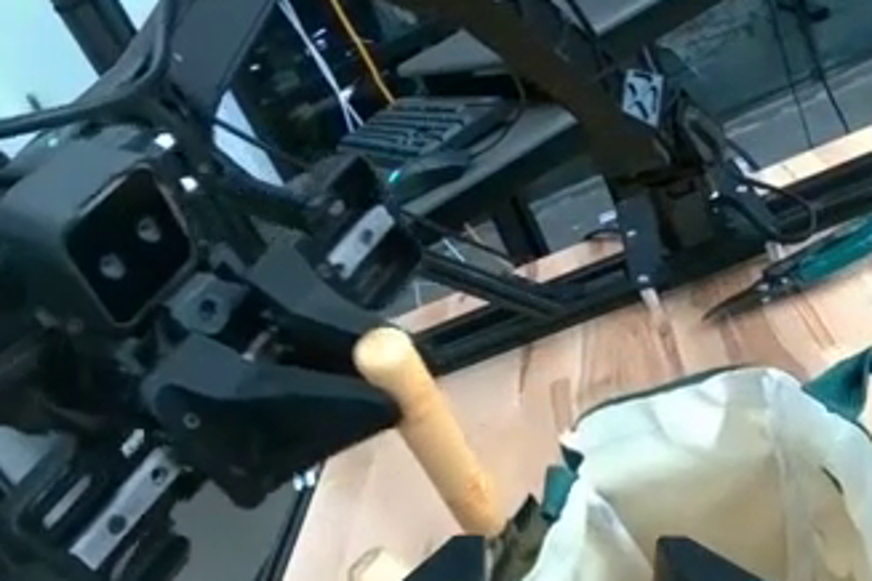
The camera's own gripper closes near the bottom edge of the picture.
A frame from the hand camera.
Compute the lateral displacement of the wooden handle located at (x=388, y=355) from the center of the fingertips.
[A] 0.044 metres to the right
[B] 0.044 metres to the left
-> B
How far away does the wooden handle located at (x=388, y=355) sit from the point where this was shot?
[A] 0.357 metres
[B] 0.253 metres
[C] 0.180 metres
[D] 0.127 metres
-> B
